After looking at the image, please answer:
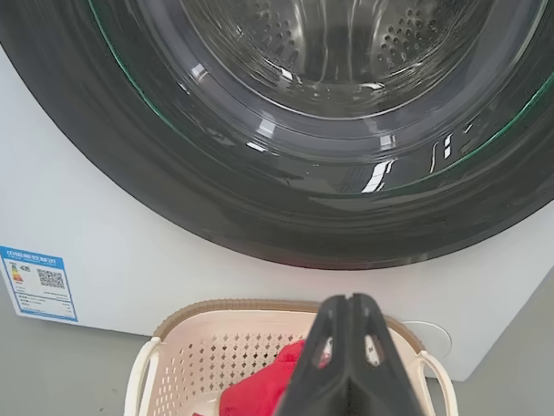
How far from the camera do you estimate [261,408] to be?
16.81 inches

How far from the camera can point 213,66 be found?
0.386 meters

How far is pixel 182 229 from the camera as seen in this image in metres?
0.448

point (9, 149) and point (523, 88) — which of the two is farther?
point (9, 149)

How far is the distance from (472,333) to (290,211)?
0.937 ft

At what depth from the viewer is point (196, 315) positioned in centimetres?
45.9

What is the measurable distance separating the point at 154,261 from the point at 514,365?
528 mm

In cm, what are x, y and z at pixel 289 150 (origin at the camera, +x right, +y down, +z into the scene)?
(1.2, -5.1, 39.8)

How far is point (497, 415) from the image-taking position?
53.7cm

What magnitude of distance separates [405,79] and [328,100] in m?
0.069

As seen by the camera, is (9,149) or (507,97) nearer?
(507,97)

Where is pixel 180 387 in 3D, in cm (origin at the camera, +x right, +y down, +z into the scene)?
(-10.0, 19.0, 47.9)

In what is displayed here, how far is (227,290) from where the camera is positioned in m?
0.492

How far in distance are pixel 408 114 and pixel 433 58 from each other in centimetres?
4.9

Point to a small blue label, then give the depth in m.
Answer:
(39, 284), 0.524 m

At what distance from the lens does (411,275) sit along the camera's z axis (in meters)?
0.450

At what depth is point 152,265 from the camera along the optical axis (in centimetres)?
48.5
